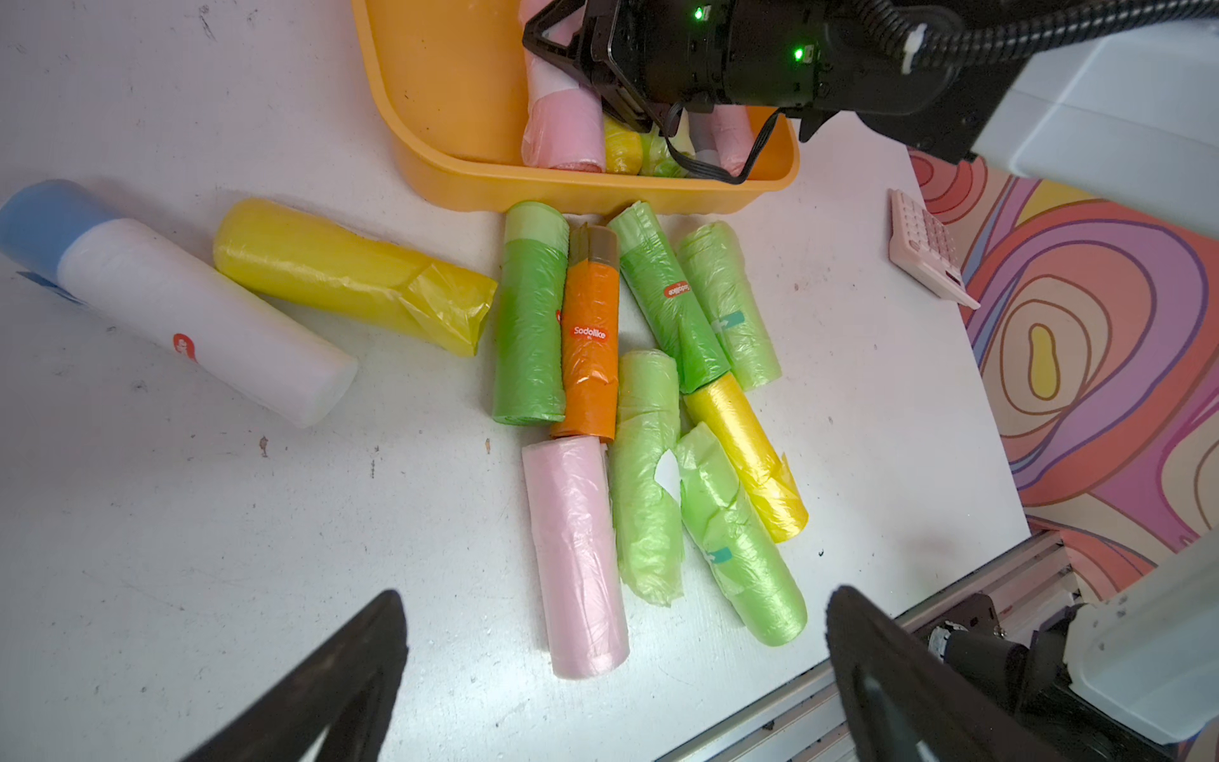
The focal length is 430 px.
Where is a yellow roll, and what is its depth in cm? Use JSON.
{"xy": [717, 406], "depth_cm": 33.2}
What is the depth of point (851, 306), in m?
0.490
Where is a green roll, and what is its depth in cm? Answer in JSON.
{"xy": [726, 528], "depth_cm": 30.2}
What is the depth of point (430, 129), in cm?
31.8
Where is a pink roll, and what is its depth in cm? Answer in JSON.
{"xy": [565, 464], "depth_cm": 26.2}
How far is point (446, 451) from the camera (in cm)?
27.6
